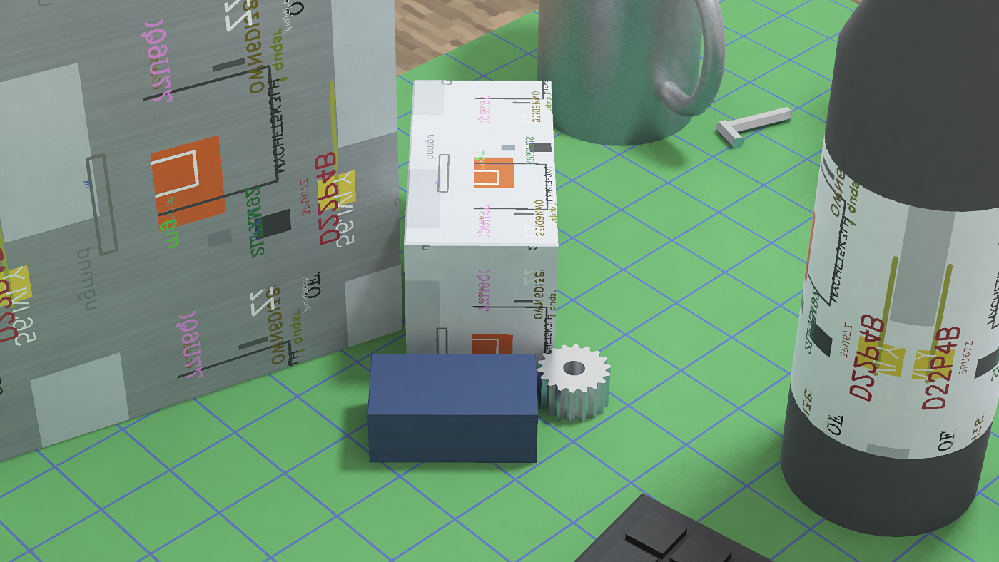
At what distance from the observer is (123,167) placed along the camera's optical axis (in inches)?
27.43

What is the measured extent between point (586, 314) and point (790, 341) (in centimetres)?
8.7

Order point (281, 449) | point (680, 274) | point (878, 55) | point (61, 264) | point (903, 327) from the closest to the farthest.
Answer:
1. point (878, 55)
2. point (903, 327)
3. point (61, 264)
4. point (281, 449)
5. point (680, 274)

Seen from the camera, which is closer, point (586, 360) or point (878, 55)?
point (878, 55)

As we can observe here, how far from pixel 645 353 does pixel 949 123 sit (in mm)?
225

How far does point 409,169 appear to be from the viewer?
0.788 meters

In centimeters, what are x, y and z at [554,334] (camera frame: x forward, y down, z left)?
(77.7, 2.2, -2.2)

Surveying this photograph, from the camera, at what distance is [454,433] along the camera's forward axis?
73.9 cm

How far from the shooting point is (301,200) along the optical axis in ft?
2.446

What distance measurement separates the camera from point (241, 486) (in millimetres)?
738

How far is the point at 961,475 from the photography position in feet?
2.334

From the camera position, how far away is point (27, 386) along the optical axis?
732mm

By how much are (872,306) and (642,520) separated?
0.382 feet

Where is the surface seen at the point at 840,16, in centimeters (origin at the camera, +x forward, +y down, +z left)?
(101.9, -13.9, -17.9)

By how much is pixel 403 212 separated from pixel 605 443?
17.4 cm

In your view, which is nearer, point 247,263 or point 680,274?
point 247,263

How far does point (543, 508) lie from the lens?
0.730 metres

